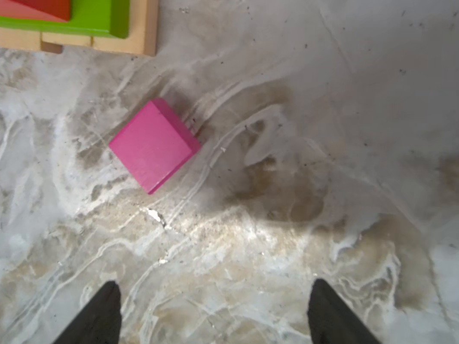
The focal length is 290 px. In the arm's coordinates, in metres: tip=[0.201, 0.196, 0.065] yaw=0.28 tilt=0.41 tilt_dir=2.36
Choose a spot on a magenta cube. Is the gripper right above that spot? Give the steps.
Magenta cube: at (154, 145)
Going straight down, the gripper lands at: (233, 227)
Offset right in the picture ≈ -0.033 m
Offset up in the picture ≈ 0.040 m
Picture right, in the arm's axes = (cos(yaw), sin(yaw)) = (cos(0.28), sin(0.28)) = (0.961, 0.276)
Picture up, in the arm's axes = (-sin(yaw), cos(yaw)) = (-0.276, 0.961)
Move = offset right · picture right + offset up · picture up = -0.033 · (0.961, 0.276) + 0.040 · (-0.276, 0.961) = (-0.043, 0.029) m
Goal = tip + move = (0.201, 0.196) + (-0.043, 0.029) = (0.158, 0.225) m
Length of the move = √((-0.043)² + 0.029²) = 0.052 m
Lined up (within 0.02 m)? 0.052 ≥ 0.02, so no
